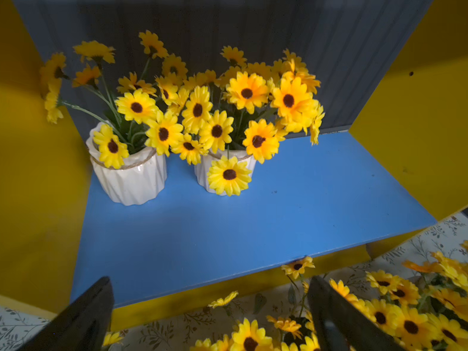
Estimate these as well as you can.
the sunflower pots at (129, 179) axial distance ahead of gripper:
14.7cm
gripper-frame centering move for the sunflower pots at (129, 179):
left by 9.5cm / down by 2.7cm
